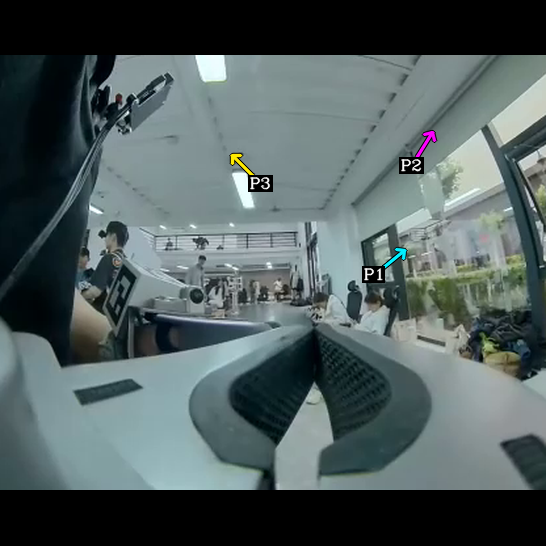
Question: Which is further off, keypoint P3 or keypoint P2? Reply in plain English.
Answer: Keypoint P3.

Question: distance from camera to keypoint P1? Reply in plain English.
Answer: It's 2.10 m away.

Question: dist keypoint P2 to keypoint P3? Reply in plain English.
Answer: It comes to 2.25 m.

